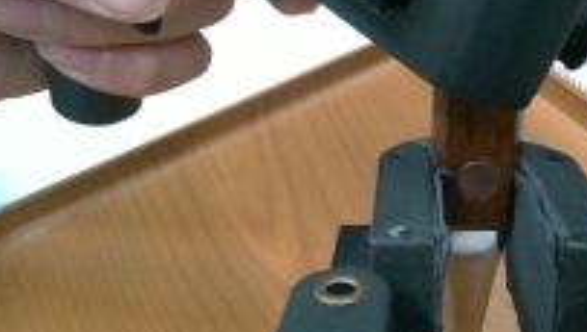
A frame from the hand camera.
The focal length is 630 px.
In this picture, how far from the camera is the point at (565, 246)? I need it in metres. 0.068
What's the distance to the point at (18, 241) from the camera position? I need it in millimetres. 293
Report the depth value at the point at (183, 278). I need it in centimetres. 25.5
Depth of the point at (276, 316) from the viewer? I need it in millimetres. 231
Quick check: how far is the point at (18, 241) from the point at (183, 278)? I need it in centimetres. 8.4
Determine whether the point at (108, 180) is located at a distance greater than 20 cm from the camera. yes
